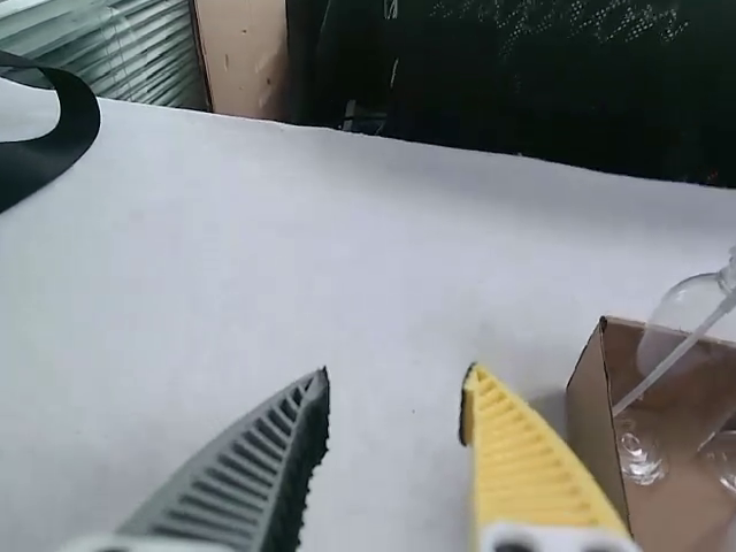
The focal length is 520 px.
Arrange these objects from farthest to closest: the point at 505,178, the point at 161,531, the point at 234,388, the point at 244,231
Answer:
the point at 505,178, the point at 244,231, the point at 234,388, the point at 161,531

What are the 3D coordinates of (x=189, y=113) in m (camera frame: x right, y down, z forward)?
(-0.166, -0.151, 0.481)

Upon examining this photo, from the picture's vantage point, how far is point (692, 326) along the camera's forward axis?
18.3 centimetres

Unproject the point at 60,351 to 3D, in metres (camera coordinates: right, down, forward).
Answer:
(-0.158, 0.038, 0.266)

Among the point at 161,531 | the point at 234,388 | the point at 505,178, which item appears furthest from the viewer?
the point at 505,178

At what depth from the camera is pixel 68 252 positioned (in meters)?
0.324

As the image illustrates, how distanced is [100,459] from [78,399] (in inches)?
1.43

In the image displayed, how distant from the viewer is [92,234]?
33.9cm

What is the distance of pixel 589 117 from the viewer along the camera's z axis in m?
0.491

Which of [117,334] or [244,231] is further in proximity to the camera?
[244,231]

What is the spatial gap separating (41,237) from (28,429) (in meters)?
0.148

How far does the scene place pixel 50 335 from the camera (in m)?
0.273

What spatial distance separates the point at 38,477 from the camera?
21.6cm

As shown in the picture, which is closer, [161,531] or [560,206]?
[161,531]

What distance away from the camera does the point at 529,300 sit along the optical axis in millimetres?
318

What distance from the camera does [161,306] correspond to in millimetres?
295

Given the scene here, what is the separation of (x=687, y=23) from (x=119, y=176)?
0.464m

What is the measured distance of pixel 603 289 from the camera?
0.331 m

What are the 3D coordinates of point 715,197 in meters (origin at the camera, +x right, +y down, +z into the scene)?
(0.284, -0.065, 0.426)

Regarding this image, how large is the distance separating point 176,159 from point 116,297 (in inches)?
6.30

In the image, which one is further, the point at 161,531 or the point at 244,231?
the point at 244,231

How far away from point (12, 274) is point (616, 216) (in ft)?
1.343

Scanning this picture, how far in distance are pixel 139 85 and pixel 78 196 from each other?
659 millimetres
